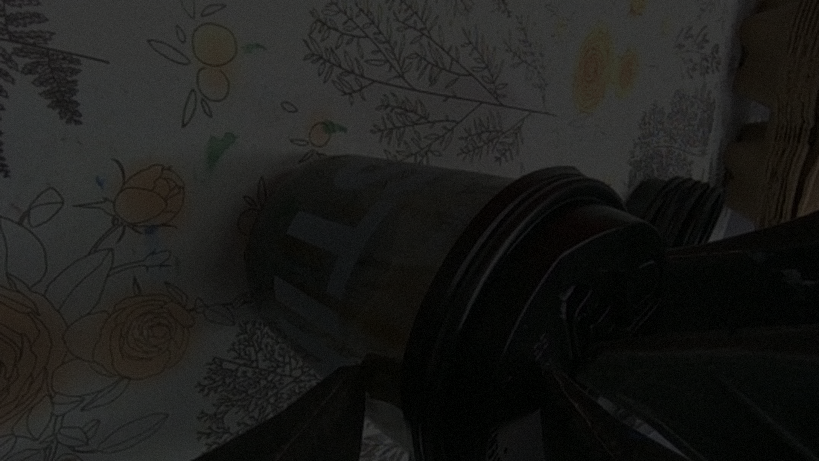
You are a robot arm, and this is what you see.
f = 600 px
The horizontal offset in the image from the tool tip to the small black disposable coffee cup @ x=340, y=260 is three centimetres left.
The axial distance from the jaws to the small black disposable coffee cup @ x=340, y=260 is three centimetres.
